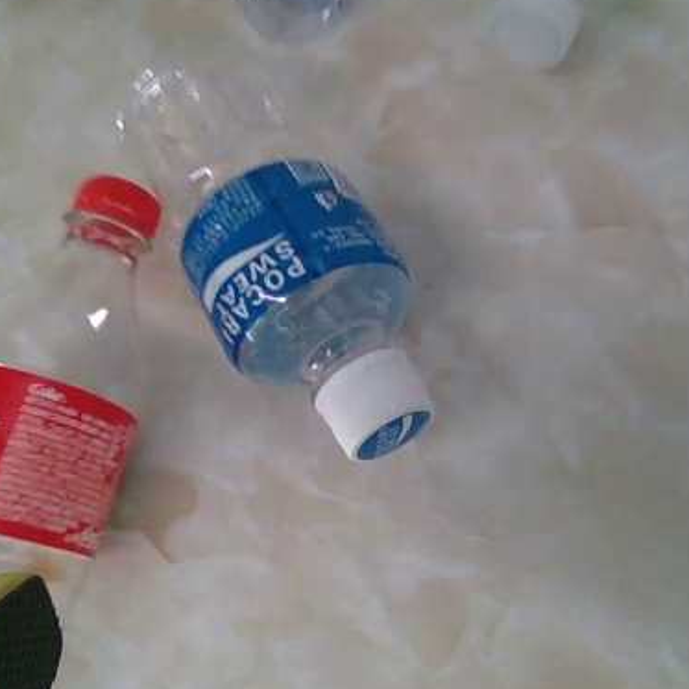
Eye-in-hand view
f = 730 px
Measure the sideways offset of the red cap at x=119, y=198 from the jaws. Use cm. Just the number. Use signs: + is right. -10
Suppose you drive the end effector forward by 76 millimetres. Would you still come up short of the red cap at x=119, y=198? Yes.
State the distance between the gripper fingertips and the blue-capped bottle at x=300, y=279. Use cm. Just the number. 13
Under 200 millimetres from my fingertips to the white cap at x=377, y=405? Yes.
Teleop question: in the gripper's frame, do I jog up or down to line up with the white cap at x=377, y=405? down
